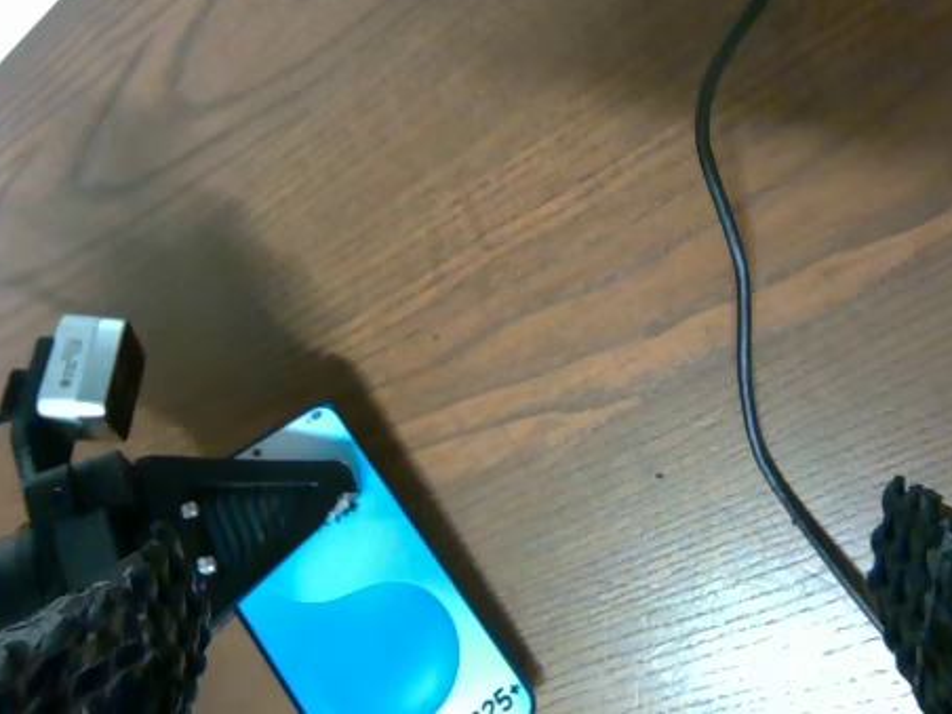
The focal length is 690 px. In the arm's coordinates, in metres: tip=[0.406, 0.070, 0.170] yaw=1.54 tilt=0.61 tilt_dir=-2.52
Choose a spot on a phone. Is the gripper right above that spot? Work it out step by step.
Phone: at (378, 643)
Going straight down, the gripper lands at: (700, 441)
Gap right in the picture ≈ -0.135 m
Gap up in the picture ≈ -0.093 m
Picture right, in the arm's axes = (cos(yaw), sin(yaw)) = (cos(1.54), sin(1.54)) = (0.031, 1.000)
Picture up, in the arm's axes = (-sin(yaw), cos(yaw)) = (-1.000, 0.031)
Move = gap right × picture right + gap up × picture up = -0.135 × (0.031, 1.000) + (-0.093) × (-1.000, 0.031) = (0.089, -0.138) m
New position = tip + move = (0.406, 0.070) + (0.089, -0.138) = (0.495, -0.068) m
Length of the move = √(0.089² + (-0.138)²) = 0.164 m
Lined up (within 0.02 m)? 0.164 ≥ 0.02, so no
